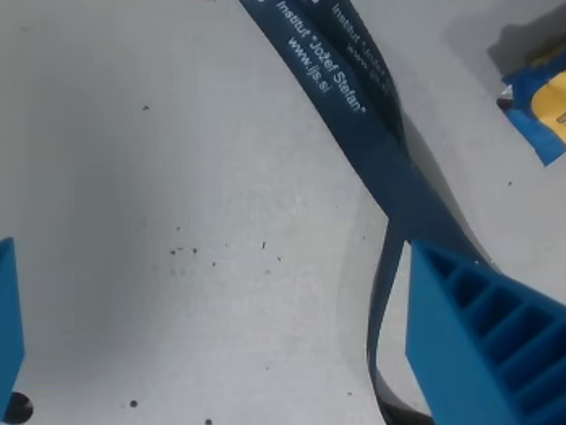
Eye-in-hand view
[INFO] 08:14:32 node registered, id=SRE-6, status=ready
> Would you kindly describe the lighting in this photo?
The lighting is fairly dim and uneven, with soft shadows on the pale surface.
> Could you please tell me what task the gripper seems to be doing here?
The gripper seems to be open above a pale surface, perhaps about to pick up the strap lying there.
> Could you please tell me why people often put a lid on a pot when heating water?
A lid keeps the heat in, so the water boils faster.
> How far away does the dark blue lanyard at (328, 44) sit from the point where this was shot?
That's 0.389 metres.
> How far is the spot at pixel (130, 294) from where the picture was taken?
Estimated at 0.434 metres.
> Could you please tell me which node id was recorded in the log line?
The recorded node id is SRE-6.
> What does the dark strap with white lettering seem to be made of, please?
Woven fabric
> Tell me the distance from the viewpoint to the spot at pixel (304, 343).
Its depth is about 0.450 metres.
